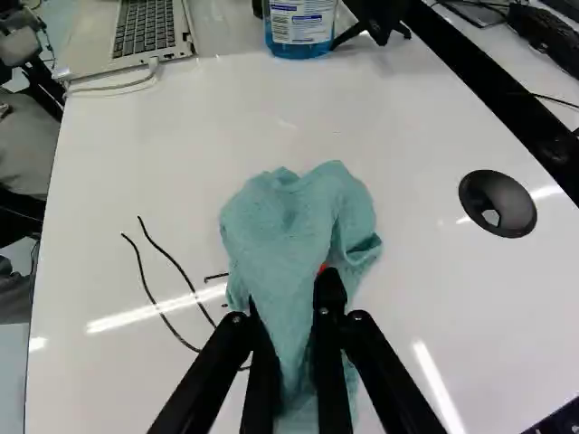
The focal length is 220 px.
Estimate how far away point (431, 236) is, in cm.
23.0
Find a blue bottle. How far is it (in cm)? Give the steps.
Pixel: (300, 32)
Edge pixels: (264, 29), (333, 29)
Size in pixels = 333 - 264 = 69 px
Actual size ≈ 10.5 cm
Depth = focal length × actual size / size in pixels = 220 × 10.5 / 69 = 33.5 cm
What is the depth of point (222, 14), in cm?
41.2
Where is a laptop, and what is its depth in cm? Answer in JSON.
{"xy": [149, 28], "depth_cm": 36.2}
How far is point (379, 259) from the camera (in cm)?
21.9
